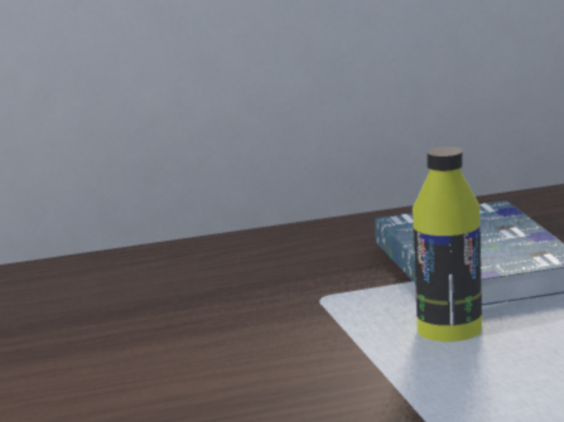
The bottle at (447, 251) — depth? Answer: approx. 1.30 metres
The spot at (393, 247) — depth? Answer: approx. 1.53 metres
The spot at (437, 211) — depth? Answer: approx. 1.29 metres
The spot at (458, 279) — depth? Answer: approx. 1.31 metres
The spot at (492, 237) — depth? Answer: approx. 1.50 metres
The spot at (522, 267) — depth? Answer: approx. 1.41 metres
For this image, is the spot at (353, 402) less than 2.7 metres away from the camera? Answer yes or no. Answer: yes
Where along the depth axis is the spot at (370, 160), counting from the camera? Answer: approx. 1.78 metres
